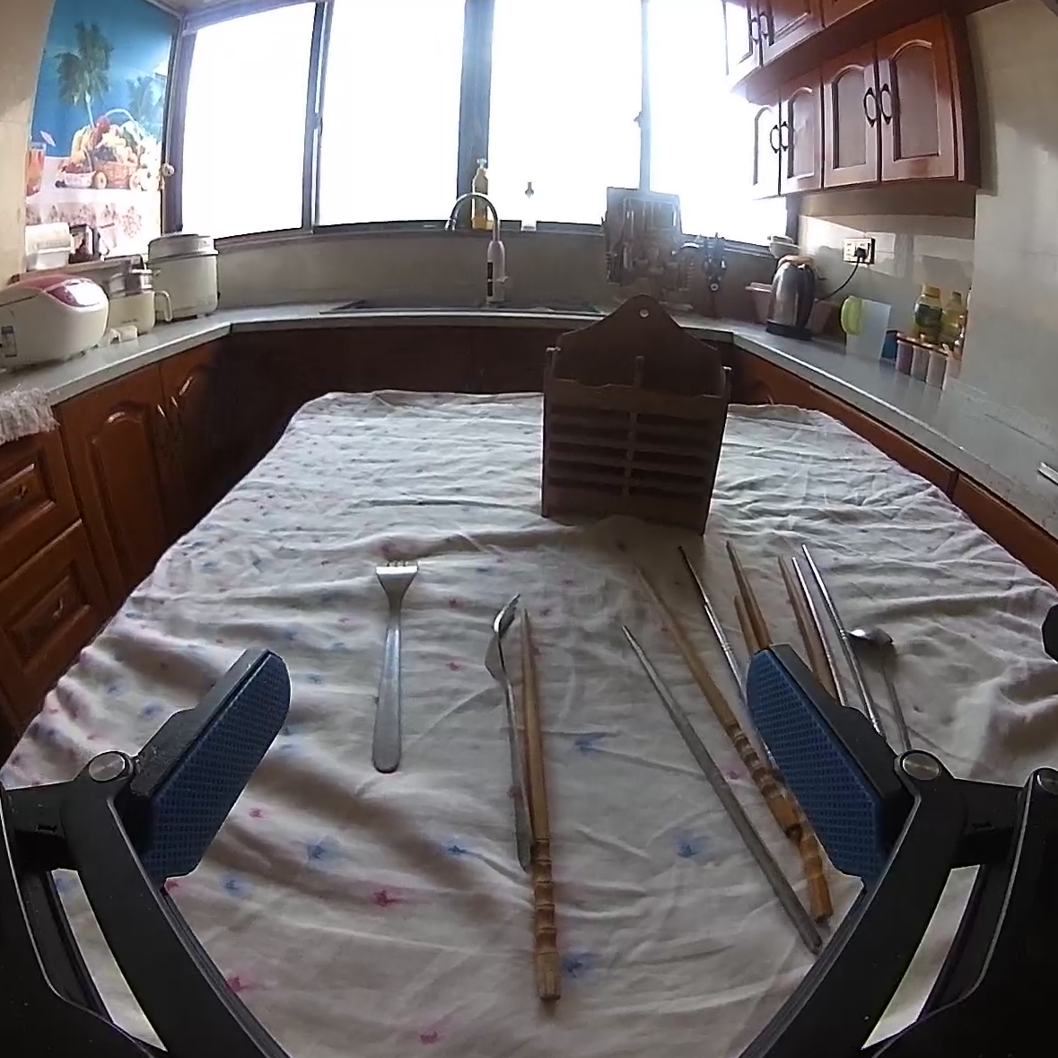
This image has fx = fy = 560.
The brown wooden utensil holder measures 14 centimetres across.
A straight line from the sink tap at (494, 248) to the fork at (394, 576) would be 160 centimetres long.
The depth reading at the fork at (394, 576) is 35 centimetres.
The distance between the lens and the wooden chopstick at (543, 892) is 17 centimetres.
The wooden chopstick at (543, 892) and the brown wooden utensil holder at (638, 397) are 34 centimetres apart.
